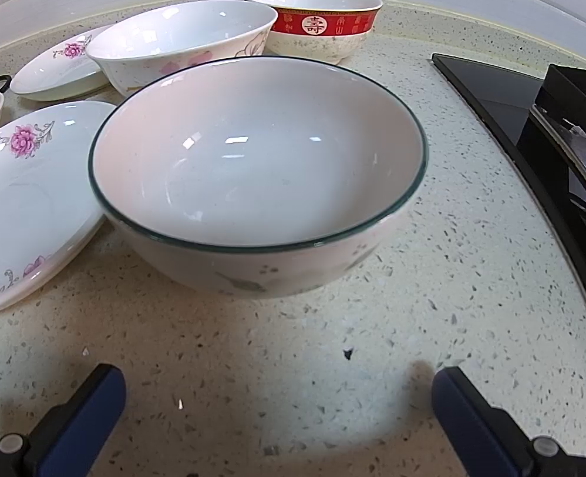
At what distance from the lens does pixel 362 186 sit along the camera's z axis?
0.131m

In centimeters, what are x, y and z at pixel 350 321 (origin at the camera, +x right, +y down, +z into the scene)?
(2.0, 2.8, 12.1)

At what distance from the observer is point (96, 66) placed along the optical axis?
0.260 m

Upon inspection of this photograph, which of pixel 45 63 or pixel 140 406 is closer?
pixel 140 406

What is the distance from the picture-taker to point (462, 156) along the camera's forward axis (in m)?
0.184

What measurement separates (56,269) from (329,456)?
0.115 m

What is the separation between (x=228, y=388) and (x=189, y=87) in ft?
0.363

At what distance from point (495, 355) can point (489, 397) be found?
17 mm

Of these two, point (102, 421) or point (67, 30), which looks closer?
point (102, 421)

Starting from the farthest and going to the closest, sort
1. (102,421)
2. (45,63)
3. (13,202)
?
(45,63)
(13,202)
(102,421)

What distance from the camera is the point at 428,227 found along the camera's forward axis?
149 mm

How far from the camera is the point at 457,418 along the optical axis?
8.2cm

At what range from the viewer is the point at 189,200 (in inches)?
5.32

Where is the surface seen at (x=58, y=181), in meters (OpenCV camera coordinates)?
(-0.124, -0.033, 0.163)

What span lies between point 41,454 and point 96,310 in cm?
7.1

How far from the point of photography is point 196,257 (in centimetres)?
7.8

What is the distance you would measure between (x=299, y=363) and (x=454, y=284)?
0.068 m

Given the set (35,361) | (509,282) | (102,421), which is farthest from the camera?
(509,282)

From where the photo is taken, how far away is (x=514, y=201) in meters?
0.164

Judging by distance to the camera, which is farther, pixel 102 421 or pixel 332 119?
pixel 332 119

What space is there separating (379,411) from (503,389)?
0.156ft

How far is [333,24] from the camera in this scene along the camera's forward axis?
0.189 m

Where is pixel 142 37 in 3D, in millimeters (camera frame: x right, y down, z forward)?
(-91, -127, 187)
